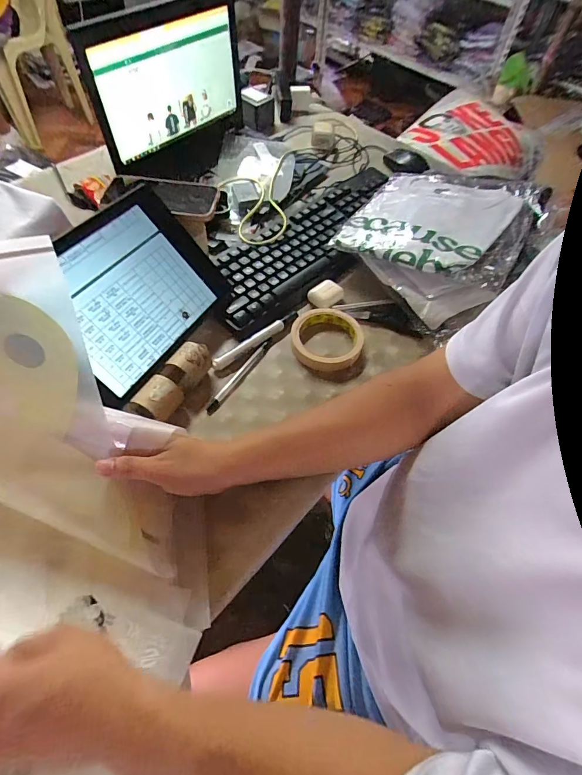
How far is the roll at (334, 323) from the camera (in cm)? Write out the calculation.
Edge pixels: (290, 341), (364, 341)
Real size parallel to the image plane ≈ 9.9 cm
Size in pixels = 364 − 290 = 74 px
Focal length ≈ 400 px
Distance = focal length × real size / size in pixels = 400 × 9.9 / 74 = 53.5 cm
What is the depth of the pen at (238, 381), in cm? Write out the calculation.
Edge pixels: (271, 340), (207, 414)
Real size parallel to the image plane ≈ 12.4 cm
Size in pixels = √((271 − 207)² + (414 − 340)²) = 98 px
Distance = focal length × real size / size in pixels = 400 × 12.4 / 98 = 50.6 cm
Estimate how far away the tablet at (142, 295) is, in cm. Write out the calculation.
Edge pixels: (97, 385), (225, 280)
Real size parallel to the image plane ≈ 19.1 cm
Size in pixels = √((225 − 97)² + (385 − 280)²) = 166 px
Distance = focal length × real size / size in pixels = 400 × 19.1 / 166 = 46.0 cm
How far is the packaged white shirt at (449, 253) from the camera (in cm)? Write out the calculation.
Edge pixels: (536, 189), (421, 322)
Real size parallel to the image plane ≈ 26.0 cm
Size in pixels = √((536 − 421)² + (322 − 189)²) = 176 px
Distance = focal length × real size / size in pixels = 400 × 26.0 / 176 = 59.1 cm
